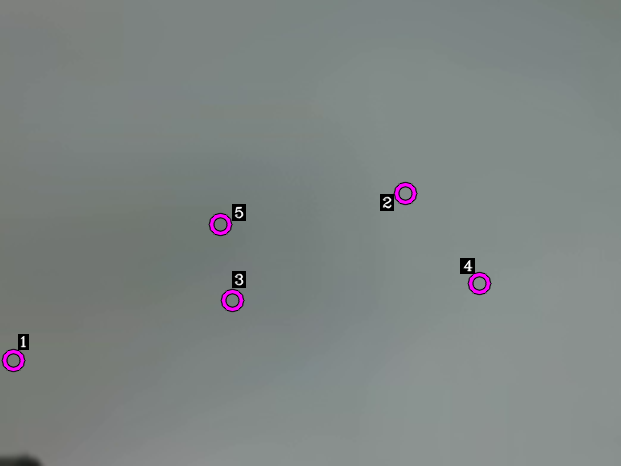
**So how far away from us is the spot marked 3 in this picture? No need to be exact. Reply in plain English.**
It's 32 centimetres away.

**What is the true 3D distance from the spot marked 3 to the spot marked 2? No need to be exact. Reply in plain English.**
About 5 centimetres apart.

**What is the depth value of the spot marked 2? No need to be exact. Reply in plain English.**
33 centimetres from the camera.

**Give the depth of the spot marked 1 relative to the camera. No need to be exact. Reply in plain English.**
Roughly 32 centimetres from the viewpoint.

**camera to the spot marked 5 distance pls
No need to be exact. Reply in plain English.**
About 33 centimetres.

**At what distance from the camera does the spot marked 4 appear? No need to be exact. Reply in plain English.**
That's 32 centimetres.

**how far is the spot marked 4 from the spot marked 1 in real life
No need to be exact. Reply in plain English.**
Estimated: 10 centimetres.

